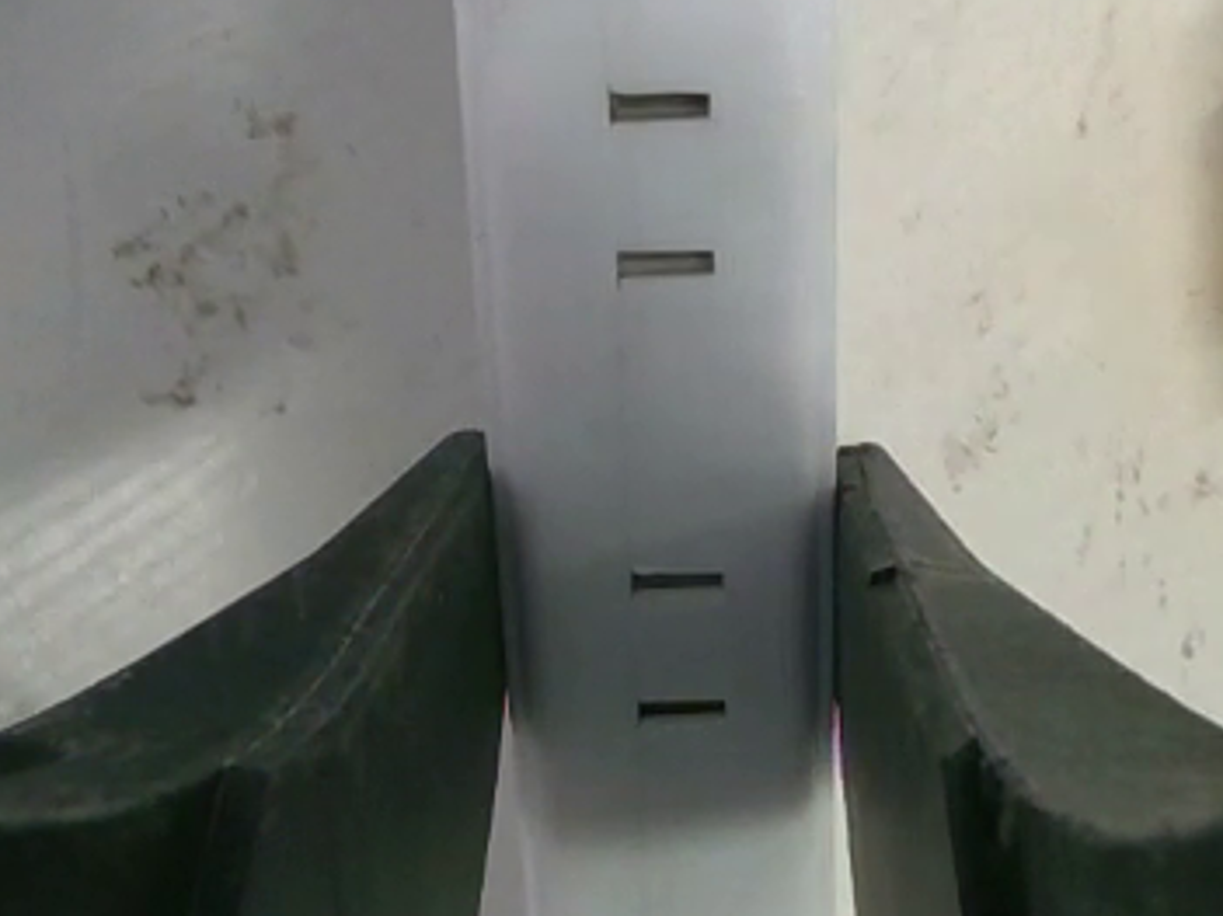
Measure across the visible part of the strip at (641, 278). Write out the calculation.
Physical size ≈ 2.9 cm
Edge pixels: (470, 280), (829, 276)
Size in the image = √((829 − 470)² + (280 − 276)²) = 359 px
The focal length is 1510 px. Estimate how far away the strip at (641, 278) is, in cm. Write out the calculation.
Distance = focal length × physical size ÷ size in the image = 1510 × 2.9 ÷ 359 = 12.2 cm
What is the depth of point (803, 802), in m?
0.138
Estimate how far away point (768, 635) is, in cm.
13.3
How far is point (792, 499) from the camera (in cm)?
12.9
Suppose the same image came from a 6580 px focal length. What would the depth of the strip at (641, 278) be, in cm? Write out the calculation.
Distance = focal length × physical size ÷ size in the image = 6580 × 2.9 ÷ 359 = 53.2 cm
